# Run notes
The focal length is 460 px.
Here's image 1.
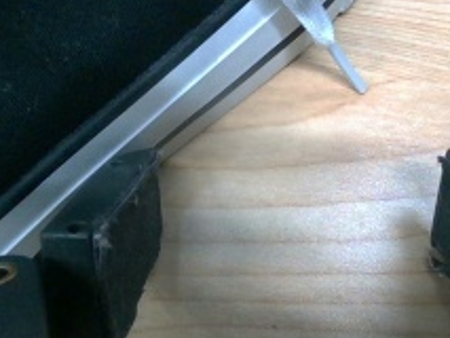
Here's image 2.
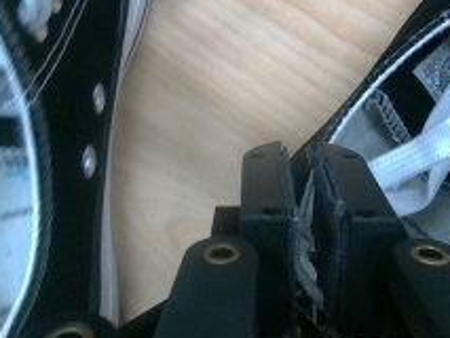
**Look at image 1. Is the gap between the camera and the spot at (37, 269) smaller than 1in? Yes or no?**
no

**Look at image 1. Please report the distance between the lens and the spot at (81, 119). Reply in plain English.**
From where the picture was taken, the spot at (81, 119) is about 3.5in away.

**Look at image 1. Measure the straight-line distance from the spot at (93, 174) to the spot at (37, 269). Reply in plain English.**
As the crow flies, the spot at (93, 174) to the spot at (37, 269) is 0.9in.

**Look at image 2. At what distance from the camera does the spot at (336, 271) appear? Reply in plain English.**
Relative to the camera, the spot at (336, 271) sits at a depth of 3.1in.

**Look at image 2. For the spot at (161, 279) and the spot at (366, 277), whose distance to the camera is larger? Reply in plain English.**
Between the spot at (366, 277) and the spot at (161, 279), the one that lies farther from the camera is the spot at (161, 279).

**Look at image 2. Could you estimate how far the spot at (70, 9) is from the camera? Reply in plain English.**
By my estimate, the spot at (70, 9) is 5.5in from the camera.

